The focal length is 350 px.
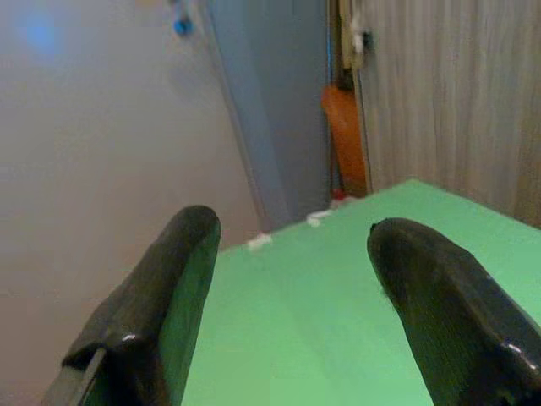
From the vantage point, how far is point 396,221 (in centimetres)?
9.5

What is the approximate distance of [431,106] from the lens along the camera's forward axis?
0.703m

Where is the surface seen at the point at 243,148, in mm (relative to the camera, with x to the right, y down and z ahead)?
(-85, -157, 981)

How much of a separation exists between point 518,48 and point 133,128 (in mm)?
786

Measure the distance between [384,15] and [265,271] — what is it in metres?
0.598

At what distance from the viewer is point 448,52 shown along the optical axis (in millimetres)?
623

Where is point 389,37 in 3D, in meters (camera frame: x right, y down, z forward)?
(0.251, -0.358, 0.730)

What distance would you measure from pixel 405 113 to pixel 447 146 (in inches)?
4.83

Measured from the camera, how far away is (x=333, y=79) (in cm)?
100.8

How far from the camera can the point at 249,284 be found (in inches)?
20.17

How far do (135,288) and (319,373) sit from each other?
0.343m

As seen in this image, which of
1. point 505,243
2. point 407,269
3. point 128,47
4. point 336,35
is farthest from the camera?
point 336,35

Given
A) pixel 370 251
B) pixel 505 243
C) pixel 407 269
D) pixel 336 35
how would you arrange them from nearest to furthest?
pixel 407 269 < pixel 370 251 < pixel 505 243 < pixel 336 35

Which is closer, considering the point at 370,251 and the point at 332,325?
the point at 370,251

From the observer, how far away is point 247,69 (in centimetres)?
92.4

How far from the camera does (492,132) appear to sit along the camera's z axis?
0.614 meters

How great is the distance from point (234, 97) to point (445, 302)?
0.923 metres

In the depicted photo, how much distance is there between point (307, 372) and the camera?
36.0cm

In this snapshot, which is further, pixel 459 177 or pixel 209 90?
pixel 209 90

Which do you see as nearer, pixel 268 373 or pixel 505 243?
pixel 268 373

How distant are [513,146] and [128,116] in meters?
0.808

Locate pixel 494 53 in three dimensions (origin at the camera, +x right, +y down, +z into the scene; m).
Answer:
(0.368, -0.248, 0.559)

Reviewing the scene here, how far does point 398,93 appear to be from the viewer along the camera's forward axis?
2.499 feet
